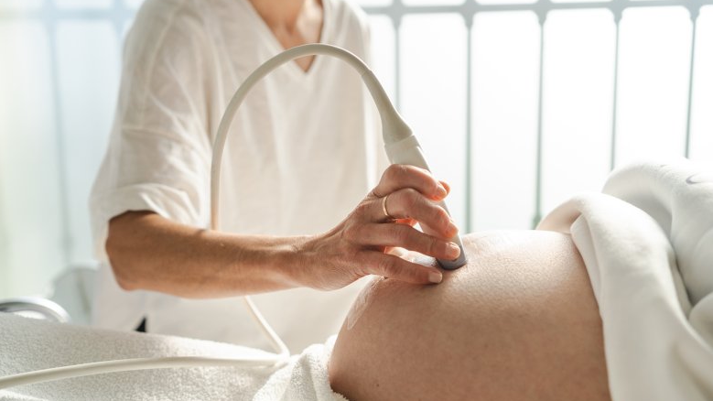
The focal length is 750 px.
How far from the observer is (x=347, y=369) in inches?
30.2

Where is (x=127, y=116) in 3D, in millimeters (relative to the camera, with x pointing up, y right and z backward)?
(127, -347, -1137)

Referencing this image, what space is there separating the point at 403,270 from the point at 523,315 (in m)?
0.13

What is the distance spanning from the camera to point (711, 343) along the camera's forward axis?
584mm

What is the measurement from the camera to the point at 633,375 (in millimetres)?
579

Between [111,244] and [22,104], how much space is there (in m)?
1.21

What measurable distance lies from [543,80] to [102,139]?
1.19 m

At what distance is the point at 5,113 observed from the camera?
2.10m

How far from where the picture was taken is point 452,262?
2.53 feet

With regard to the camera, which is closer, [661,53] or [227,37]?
[227,37]

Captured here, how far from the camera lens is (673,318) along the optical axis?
0.57 meters

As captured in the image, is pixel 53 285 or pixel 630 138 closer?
pixel 630 138

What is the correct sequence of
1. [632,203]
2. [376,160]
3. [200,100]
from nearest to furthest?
1. [632,203]
2. [200,100]
3. [376,160]

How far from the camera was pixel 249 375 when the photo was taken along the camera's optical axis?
0.86 m

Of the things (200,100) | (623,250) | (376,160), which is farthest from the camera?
(376,160)

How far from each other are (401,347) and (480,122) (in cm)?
121

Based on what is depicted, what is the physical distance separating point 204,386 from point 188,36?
2.01 ft

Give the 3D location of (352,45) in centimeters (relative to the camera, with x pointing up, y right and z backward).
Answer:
(30, -1, -144)

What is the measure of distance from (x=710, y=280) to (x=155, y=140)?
786 mm

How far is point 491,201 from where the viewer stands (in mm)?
1887

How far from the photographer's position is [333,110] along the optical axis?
143 cm

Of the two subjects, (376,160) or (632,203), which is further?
(376,160)

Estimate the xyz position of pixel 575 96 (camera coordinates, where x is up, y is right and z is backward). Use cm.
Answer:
(25, 52, -177)
